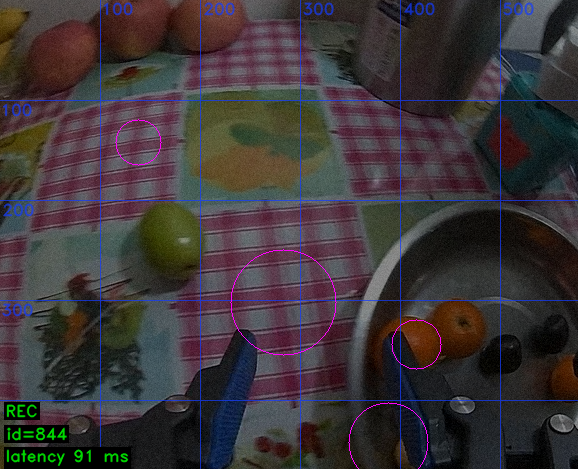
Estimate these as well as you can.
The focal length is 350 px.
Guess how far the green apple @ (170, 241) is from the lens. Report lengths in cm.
18.1 centimeters
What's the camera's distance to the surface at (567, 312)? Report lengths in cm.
20.6 centimeters
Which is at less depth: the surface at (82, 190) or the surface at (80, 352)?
the surface at (80, 352)
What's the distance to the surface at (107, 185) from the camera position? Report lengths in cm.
22.9 centimeters
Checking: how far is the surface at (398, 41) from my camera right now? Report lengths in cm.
23.7 centimeters
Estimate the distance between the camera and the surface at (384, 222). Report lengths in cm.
23.3 centimeters
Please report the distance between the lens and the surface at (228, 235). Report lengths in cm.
22.1 centimeters
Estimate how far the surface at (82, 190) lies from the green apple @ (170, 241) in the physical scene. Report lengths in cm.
10.8 centimeters
